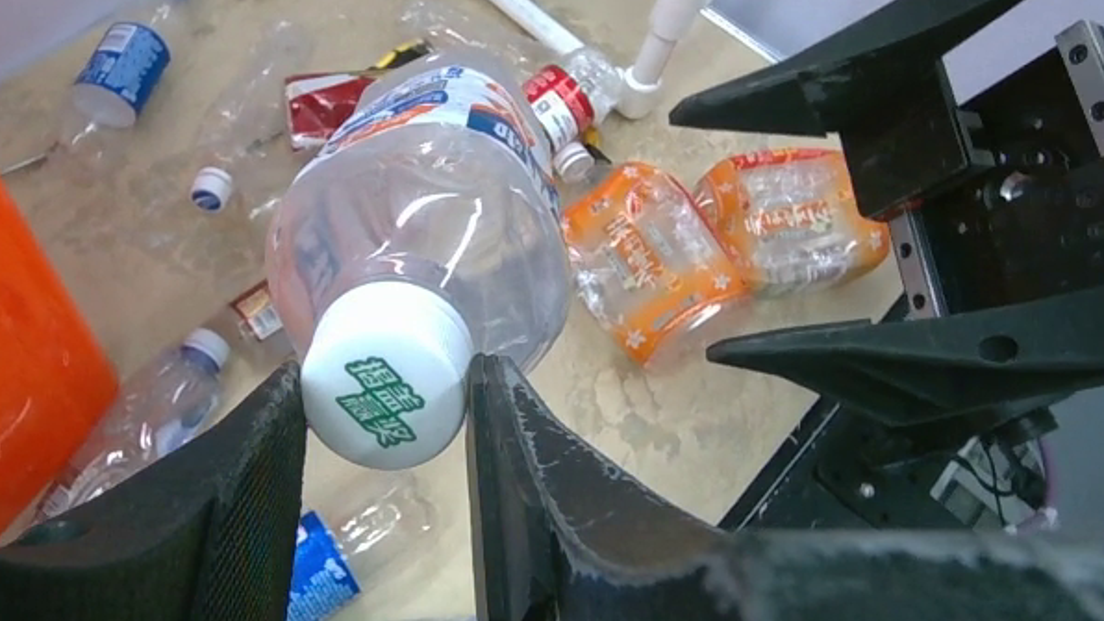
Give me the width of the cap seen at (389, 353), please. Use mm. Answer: About 26 millimeters, judging by the image.
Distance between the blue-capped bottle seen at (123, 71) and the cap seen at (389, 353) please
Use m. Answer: Best guess: 0.636 meters.
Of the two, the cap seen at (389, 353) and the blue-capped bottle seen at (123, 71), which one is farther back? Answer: The blue-capped bottle is farther.
